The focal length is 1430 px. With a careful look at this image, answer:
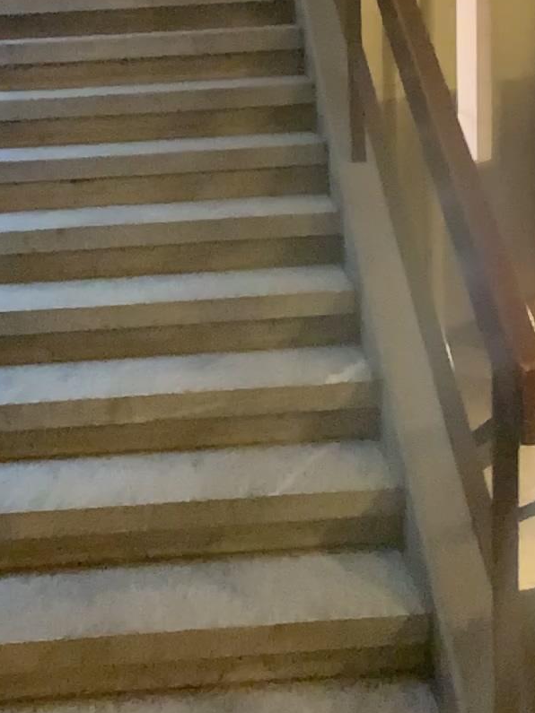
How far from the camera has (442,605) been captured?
2.70 metres

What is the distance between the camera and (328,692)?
283 centimetres

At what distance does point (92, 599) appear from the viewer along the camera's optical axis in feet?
9.81

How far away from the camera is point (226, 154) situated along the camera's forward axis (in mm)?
4331

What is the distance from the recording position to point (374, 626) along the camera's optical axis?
2892 millimetres

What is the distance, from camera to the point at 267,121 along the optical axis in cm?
449

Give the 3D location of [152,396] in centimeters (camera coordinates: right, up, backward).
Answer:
(-28, -10, -346)

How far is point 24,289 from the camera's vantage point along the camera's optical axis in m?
3.75

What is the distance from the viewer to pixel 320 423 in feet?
11.2

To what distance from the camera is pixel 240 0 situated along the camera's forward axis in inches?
193
